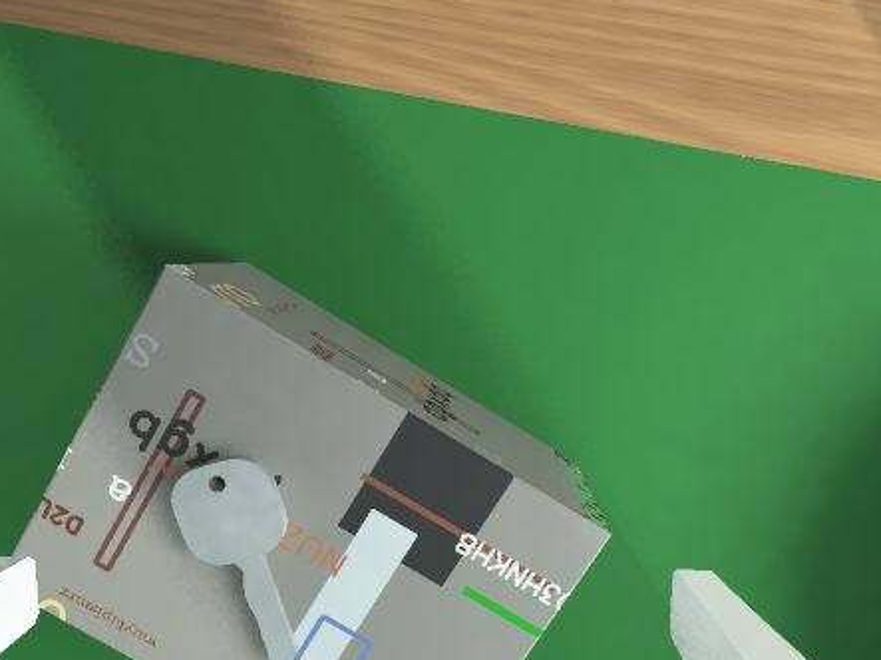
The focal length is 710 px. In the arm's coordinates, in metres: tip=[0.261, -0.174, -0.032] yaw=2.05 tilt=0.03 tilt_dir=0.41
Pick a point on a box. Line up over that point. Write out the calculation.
Box: pixel (364, 551)
Going straight down, the gripper lands at: (385, 498)
Error right in the image ≈ -0.005 m
Error up in the image ≈ -0.014 m
Image right, in the arm's axes = (cos(yaw), sin(yaw)) = (cos(2.05), sin(2.05)) = (-0.461, 0.887)
Image up, in the arm's axes = (-sin(yaw), cos(yaw)) = (-0.887, -0.461)
Move = error right · image right + error up · image up = -0.005 · (-0.461, 0.887) + (-0.014) · (-0.887, -0.461) = (0.015, 0.002) m
Target = tip + move = (0.261, -0.174) + (0.015, 0.002) = (0.276, -0.172) m
Length of the move = √(0.015² + 0.002²) = 0.015 m
Lined up before the move (within 0.02 m)? 0.015 < 0.02, so yes
